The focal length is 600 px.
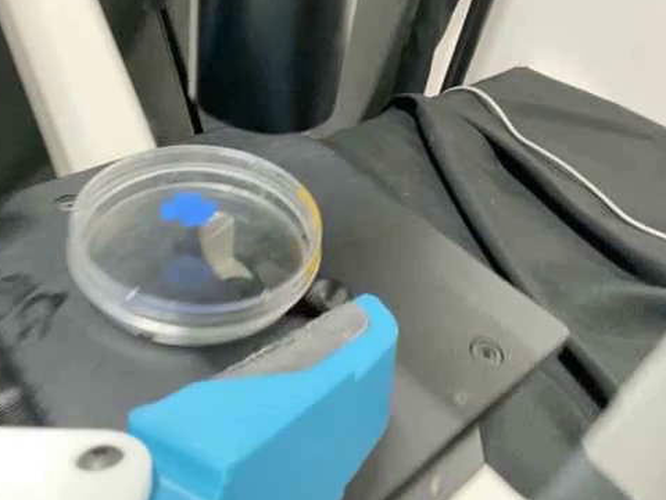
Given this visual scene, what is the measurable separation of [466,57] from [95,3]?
83.6 cm

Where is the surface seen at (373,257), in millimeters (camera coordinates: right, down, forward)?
(17, 3, 257)

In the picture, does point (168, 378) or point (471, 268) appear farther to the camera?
point (471, 268)

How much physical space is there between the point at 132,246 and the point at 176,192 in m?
0.032

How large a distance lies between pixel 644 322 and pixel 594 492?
488mm

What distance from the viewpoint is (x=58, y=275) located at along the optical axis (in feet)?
0.701

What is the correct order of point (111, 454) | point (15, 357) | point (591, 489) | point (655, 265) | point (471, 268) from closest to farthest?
point (111, 454) < point (591, 489) < point (15, 357) < point (471, 268) < point (655, 265)

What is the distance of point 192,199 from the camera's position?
0.748 feet

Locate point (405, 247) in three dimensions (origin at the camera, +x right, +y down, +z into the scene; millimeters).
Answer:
(32, -1, 266)

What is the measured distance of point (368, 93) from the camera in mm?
1044

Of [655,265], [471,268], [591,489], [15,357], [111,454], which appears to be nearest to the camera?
[111,454]

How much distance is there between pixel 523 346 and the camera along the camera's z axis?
0.778ft

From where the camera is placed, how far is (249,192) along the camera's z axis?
0.788 ft

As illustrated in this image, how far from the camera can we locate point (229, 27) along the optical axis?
0.147m

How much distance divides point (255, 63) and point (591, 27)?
88.2cm

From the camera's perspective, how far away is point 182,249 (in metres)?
0.212

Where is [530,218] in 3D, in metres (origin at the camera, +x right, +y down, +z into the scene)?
(0.213, -0.034, 0.671)

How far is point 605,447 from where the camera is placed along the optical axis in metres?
0.122

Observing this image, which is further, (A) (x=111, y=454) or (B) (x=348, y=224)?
(B) (x=348, y=224)

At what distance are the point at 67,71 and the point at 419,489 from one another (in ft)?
0.759

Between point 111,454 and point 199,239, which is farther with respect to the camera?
point 199,239

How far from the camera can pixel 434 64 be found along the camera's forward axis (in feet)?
3.584

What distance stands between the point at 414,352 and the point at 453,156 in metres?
0.545
